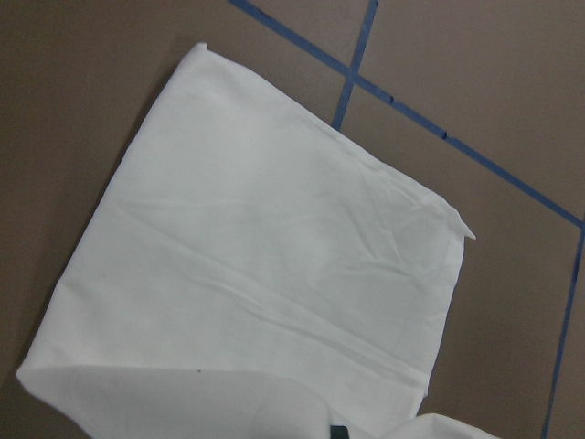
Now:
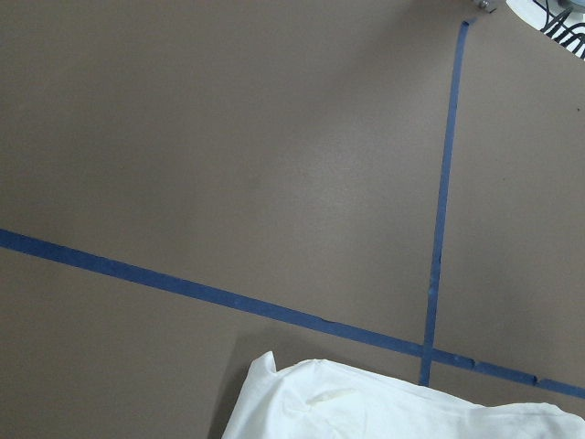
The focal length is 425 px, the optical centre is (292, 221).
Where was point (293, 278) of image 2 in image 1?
out of view
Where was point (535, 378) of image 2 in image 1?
[445, 133]
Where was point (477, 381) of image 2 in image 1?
[392, 116]
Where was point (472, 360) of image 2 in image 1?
[391, 97]
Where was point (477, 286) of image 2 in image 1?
[408, 40]
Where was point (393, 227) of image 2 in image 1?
out of view
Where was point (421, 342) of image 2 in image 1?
[348, 64]
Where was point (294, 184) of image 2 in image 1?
out of view
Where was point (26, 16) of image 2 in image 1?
out of view
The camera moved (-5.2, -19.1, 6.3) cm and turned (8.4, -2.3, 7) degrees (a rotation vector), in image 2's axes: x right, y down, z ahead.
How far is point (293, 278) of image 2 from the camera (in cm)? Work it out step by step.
Match in image 1: out of view, so can't triangulate
Estimated depth ≈ 31.4 cm
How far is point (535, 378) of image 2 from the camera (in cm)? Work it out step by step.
Match in image 1: (445, 133)
Lens distortion: small
With the camera's turn undone = (445, 133) rotated by (-8.4, 2.3, -7) degrees = (453, 177)
Disparity in y = 177 - 378 = -201 px
Pixels from centre = 177 - 221 = -44 px
Depth = (focal length * move down - pixels from centre * move ahead) / disparity = (425 * (-19.1) - (-44) * 6.3) / (-201) = (-8117.5 - (-277.2)) / (-201) = -7840.3 / (-201) = 39.0 cm
